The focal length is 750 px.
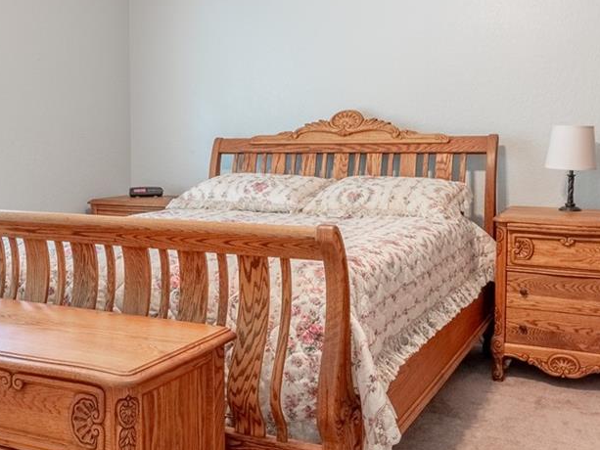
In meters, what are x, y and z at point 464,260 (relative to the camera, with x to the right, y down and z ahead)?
(0.77, 0.16, 3.82)

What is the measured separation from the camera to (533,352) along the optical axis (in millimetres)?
3878

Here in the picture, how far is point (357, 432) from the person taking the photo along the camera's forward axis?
7.11 feet

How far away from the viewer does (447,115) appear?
4.42 metres

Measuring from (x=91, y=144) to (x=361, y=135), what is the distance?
174 centimetres

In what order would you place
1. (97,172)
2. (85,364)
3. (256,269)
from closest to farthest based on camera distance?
(85,364) < (256,269) < (97,172)

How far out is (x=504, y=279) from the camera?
12.8ft

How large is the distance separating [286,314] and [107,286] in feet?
1.87

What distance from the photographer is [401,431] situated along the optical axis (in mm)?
2588

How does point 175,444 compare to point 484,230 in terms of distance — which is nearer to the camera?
point 175,444

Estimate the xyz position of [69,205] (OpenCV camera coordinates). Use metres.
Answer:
(-1.47, -0.12, 4.58)

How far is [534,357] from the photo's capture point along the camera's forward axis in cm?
388

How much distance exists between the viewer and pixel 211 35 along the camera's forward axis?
16.2 ft

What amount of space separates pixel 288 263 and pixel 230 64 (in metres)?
3.22

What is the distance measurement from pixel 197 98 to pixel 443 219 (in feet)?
6.77

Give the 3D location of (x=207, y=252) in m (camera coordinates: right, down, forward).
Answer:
(-0.27, 0.08, 2.08)

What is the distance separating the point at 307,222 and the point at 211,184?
804 mm

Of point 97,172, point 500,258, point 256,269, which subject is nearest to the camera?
point 256,269

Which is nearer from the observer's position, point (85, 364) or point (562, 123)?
point (85, 364)

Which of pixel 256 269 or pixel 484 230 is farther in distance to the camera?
pixel 484 230

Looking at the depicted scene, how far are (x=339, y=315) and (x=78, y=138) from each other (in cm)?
317

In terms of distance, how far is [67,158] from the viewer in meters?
4.53

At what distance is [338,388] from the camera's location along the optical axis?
1992 mm
